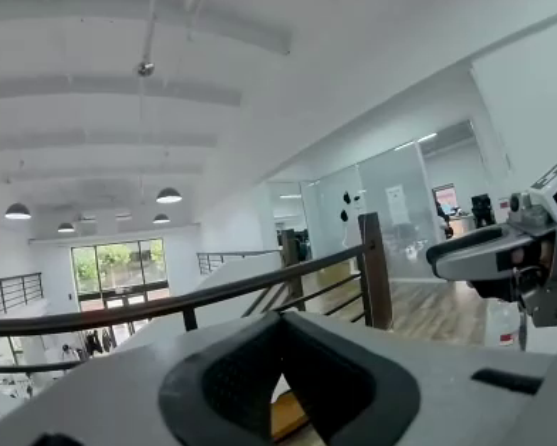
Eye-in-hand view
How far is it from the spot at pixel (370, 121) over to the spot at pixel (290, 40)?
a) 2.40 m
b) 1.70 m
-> b
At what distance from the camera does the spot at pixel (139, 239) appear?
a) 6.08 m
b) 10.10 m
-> a
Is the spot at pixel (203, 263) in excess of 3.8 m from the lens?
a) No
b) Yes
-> b
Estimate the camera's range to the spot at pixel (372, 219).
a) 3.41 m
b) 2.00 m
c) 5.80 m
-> b
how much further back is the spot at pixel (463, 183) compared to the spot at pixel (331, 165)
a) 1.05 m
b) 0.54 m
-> a
